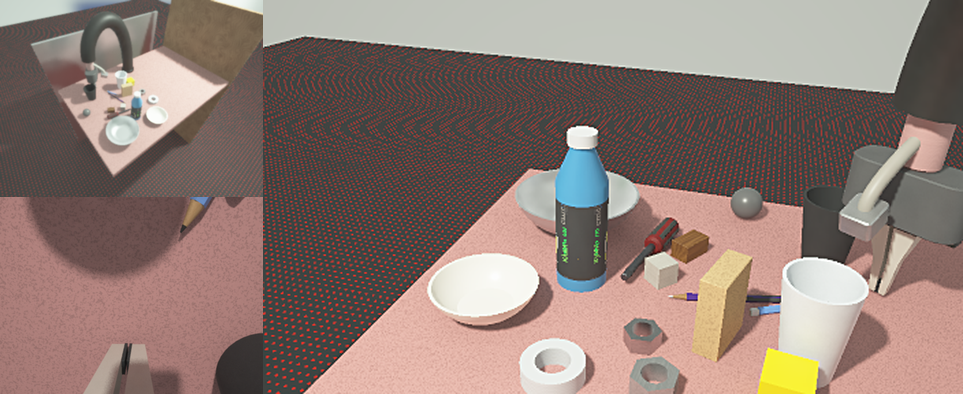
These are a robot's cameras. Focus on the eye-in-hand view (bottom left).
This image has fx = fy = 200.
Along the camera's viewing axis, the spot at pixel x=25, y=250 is 105 millimeters out.
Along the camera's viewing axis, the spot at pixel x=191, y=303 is 107 millimeters out.
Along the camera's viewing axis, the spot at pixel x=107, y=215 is 97 millimeters out.
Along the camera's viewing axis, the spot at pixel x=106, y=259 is 103 millimeters out.
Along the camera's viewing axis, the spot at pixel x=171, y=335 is 113 millimeters out.
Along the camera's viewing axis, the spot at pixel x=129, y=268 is 104 millimeters out.
